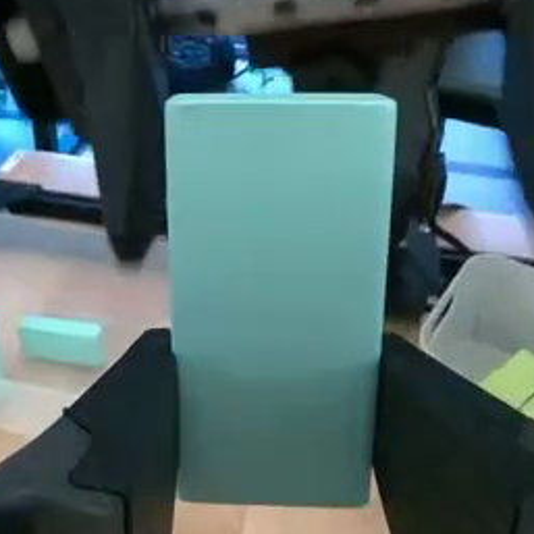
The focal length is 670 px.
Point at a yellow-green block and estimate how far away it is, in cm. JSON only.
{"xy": [524, 375], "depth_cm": 47.7}
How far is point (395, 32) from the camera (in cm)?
17.7
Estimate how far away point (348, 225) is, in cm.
8.8
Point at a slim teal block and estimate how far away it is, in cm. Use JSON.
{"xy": [279, 158], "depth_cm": 8.7}
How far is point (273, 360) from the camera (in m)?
0.094
